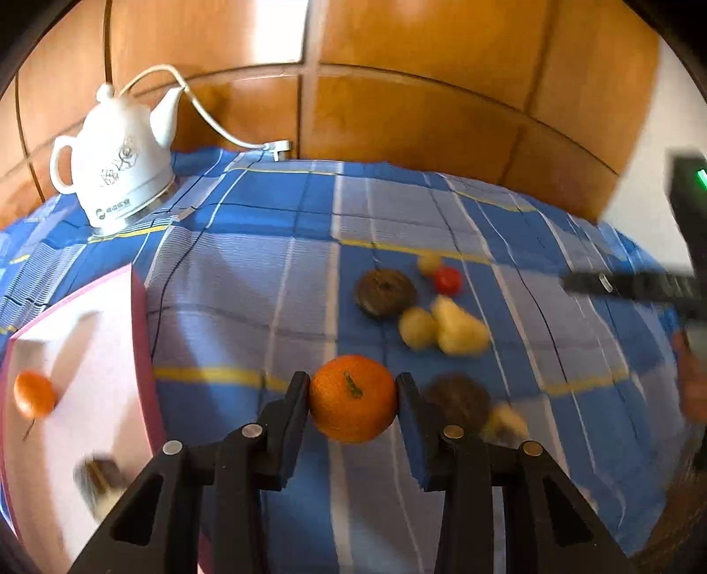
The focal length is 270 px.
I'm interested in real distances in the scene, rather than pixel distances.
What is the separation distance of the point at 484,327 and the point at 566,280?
7.5 cm

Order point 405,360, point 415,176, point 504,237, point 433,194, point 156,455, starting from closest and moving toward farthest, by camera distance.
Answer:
point 156,455
point 405,360
point 504,237
point 433,194
point 415,176

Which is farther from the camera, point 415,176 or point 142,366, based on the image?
point 415,176

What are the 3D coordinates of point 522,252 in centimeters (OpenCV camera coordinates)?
(22.5, -7.3, 30.0)

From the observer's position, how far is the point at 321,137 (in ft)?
1.259

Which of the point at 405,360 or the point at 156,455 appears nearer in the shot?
the point at 156,455

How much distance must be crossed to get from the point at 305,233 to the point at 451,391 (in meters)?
0.196

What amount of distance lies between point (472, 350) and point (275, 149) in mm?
393

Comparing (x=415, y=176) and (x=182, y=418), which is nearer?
(x=182, y=418)

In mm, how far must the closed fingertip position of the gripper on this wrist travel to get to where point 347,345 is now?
57

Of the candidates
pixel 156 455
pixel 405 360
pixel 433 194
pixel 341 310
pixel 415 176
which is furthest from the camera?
pixel 415 176

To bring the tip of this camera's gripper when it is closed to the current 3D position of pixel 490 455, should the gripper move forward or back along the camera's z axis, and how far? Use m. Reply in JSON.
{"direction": "back", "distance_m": 0.062}

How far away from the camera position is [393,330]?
0.200 meters

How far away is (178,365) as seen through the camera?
14.7 cm

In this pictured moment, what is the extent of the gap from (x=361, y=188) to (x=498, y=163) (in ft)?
1.001

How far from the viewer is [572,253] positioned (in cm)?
31.3

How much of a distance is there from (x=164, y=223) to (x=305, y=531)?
306mm

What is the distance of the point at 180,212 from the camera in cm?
25.9

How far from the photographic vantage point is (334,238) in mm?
260

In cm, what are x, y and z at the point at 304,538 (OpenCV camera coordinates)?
(-2.4, 11.8, 10.0)

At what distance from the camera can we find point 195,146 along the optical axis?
1.191 feet

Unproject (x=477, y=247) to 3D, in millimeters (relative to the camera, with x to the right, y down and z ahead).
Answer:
(146, -70, 286)

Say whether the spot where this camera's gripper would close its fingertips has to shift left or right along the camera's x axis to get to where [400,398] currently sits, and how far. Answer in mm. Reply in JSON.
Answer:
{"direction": "right", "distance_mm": 20}

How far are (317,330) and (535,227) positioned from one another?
0.388 metres

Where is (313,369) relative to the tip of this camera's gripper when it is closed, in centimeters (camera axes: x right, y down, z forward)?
(-2.4, 0.5, 4.1)

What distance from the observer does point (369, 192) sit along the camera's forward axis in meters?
0.331

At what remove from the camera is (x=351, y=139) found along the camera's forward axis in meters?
0.390
